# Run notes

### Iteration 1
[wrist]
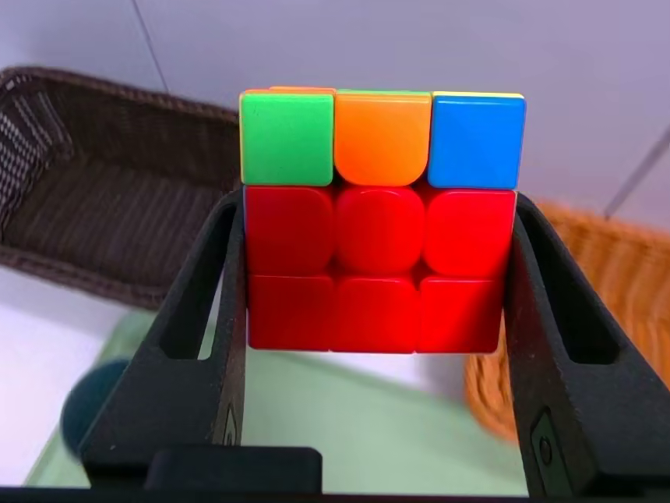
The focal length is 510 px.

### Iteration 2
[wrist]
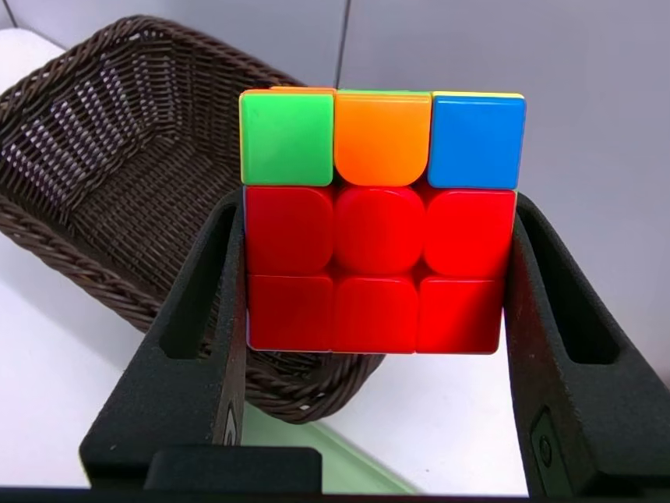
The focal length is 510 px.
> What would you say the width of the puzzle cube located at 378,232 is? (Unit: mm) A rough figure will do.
About 60 mm
